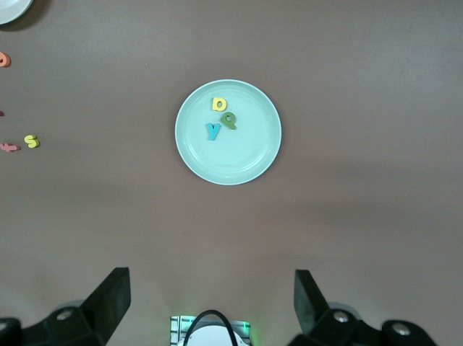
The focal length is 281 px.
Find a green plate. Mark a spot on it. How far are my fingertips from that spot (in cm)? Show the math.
Where the fingertips would meet: pixel (215, 276), depth ≈ 16.4 cm
Green plate: pixel (238, 162), depth ≈ 56.1 cm
Ahead = object depth - fingertip depth = 56.1 - 16.4 = 39.7 cm
Right of the fingertips ≈ 2.2 cm
Down from the fingertips ≈ -8.3 cm
Total distance = sqrt(ahead^2 + right^2 + down^2) = sqrt(39.7^2 + 2.2^2 + (-8.3)^2) = 40.6 cm
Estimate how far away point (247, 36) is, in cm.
49.6
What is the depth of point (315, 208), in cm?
58.9
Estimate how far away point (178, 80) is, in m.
0.521
